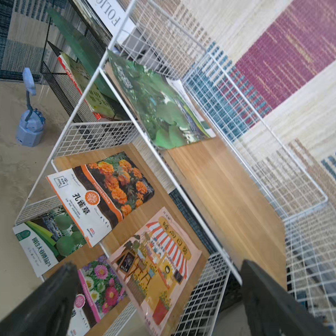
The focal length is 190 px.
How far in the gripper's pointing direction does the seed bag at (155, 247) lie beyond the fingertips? ~0.167m
